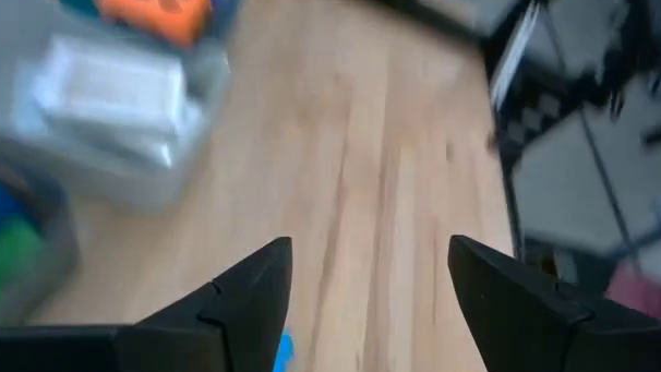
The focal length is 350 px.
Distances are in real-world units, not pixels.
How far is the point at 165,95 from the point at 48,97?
0.076 metres

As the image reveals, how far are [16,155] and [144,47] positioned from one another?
13.4cm

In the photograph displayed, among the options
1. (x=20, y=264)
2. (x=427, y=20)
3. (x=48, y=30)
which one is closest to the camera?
(x=20, y=264)

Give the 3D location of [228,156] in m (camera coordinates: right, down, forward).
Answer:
(-0.102, -0.029, 0.354)

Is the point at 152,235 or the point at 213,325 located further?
the point at 152,235

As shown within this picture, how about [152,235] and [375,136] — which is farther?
[375,136]

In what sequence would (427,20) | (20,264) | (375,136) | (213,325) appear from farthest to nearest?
(427,20) > (375,136) > (20,264) > (213,325)

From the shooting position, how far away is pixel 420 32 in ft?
2.049

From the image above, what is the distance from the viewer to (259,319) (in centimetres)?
7.5

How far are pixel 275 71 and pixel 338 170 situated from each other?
153mm

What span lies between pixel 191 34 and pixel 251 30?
0.159 m

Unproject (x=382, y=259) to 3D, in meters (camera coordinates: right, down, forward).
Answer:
(0.053, 0.074, 0.359)

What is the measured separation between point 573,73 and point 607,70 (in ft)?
0.184

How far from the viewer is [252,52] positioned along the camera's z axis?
0.441m

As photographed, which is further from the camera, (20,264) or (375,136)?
(375,136)

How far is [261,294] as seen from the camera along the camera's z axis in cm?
7.6

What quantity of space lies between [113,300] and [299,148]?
0.221 meters

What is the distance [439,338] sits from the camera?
0.336 meters

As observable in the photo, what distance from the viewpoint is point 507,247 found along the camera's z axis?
43.1cm

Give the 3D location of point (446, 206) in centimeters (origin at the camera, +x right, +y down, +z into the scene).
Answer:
(14.2, 2.5, 43.0)

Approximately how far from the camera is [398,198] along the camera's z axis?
40.8 cm

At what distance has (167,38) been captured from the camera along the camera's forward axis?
1.009 ft

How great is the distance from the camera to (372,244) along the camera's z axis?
1.192ft
